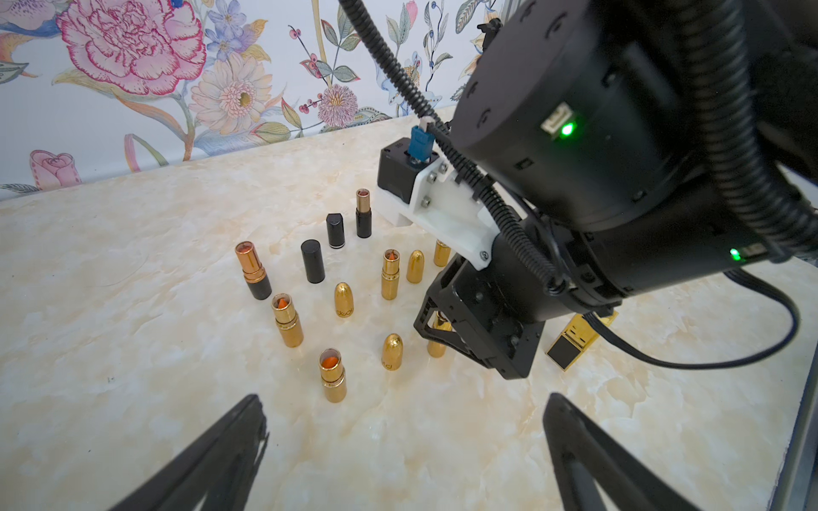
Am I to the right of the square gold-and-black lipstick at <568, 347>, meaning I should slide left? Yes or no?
no
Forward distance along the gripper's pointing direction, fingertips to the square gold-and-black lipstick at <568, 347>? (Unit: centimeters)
approximately 13.7 cm
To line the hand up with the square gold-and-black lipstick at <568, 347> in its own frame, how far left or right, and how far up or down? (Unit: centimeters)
right by 15.2 cm, down by 11.0 cm
